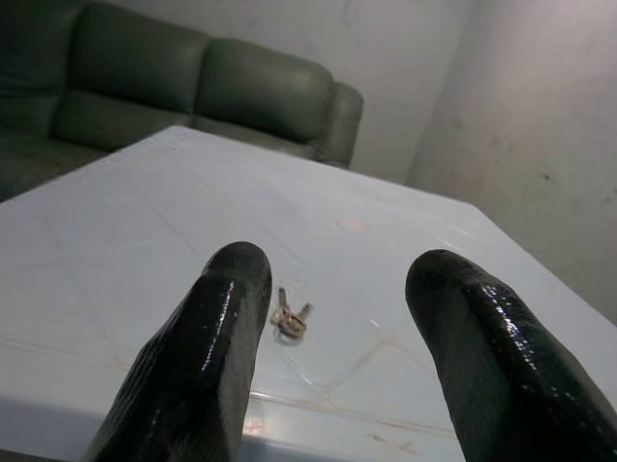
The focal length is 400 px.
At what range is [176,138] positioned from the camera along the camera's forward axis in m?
0.823

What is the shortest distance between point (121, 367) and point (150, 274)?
11.3 cm

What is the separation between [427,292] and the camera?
0.306ft

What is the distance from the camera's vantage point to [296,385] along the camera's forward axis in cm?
27.5

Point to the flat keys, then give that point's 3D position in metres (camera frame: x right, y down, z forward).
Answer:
[290, 319], at (-0.015, 0.075, 0.336)

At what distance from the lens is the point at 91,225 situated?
0.397 metres

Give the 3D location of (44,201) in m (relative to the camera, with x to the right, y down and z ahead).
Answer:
(-0.274, -0.030, 0.412)

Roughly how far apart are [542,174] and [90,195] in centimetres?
111.9

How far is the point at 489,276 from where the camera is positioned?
3.19 inches

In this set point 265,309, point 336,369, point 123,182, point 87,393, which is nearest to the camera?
point 265,309

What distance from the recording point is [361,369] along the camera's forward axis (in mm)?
309

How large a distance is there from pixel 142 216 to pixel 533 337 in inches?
17.53

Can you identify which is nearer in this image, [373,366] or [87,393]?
[87,393]

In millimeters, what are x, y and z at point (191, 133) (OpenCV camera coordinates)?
(-261, -217, 886)

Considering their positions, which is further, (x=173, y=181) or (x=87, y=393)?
(x=173, y=181)

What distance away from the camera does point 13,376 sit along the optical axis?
22.2cm

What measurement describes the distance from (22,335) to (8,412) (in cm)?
5.7

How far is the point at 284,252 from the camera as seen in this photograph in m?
0.464
